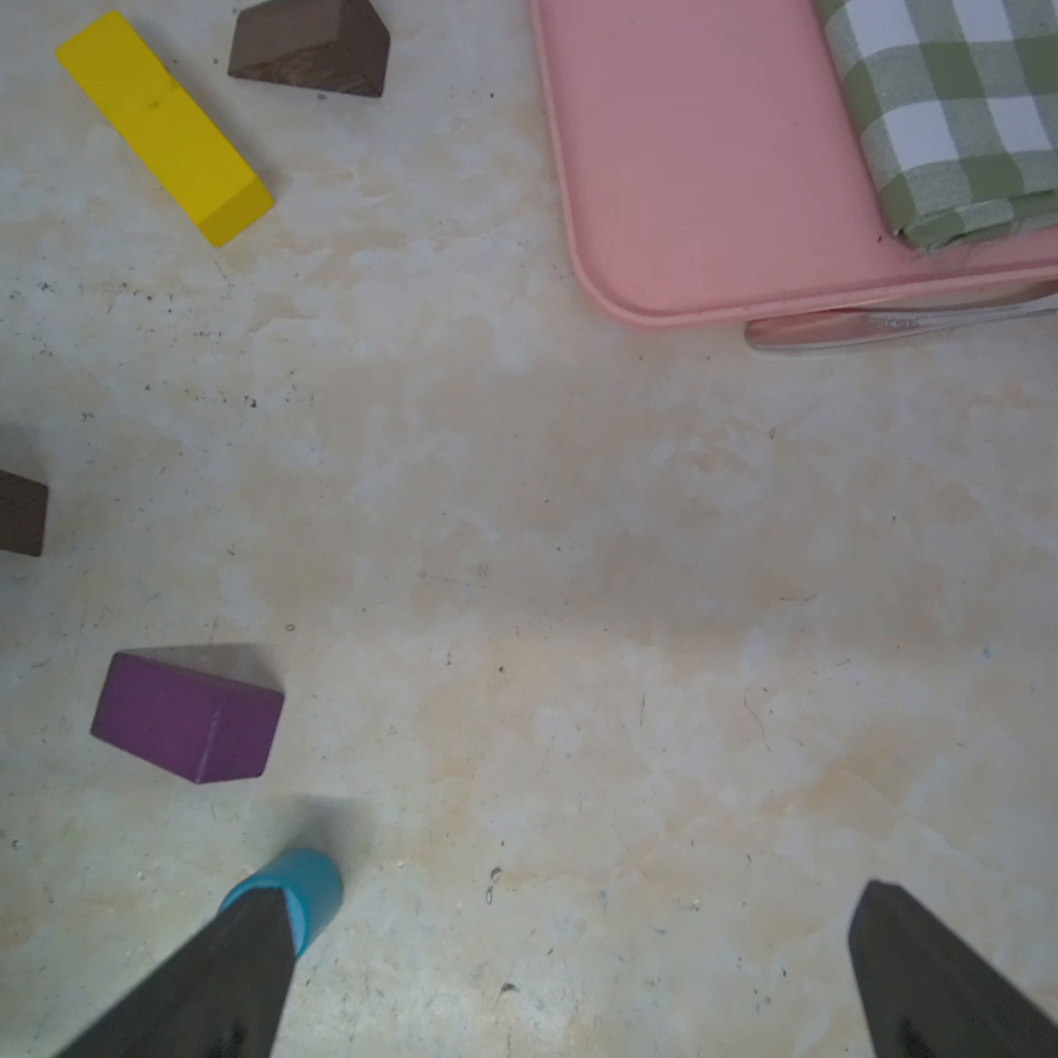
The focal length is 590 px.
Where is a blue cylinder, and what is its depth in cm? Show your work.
Position in the image: (303, 872)
Edge pixels: (257, 872), (327, 921)
Span in pixels = √((327 − 257)² + (921 − 872)²) = 85 px
True span ≈ 2.7 cm
Distance from the camera = focal length × true span ÷ span in pixels = 590 × 2.7 ÷ 85 = 18.7 cm
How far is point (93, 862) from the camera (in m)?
0.210
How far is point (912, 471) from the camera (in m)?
0.243
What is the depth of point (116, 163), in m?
0.241
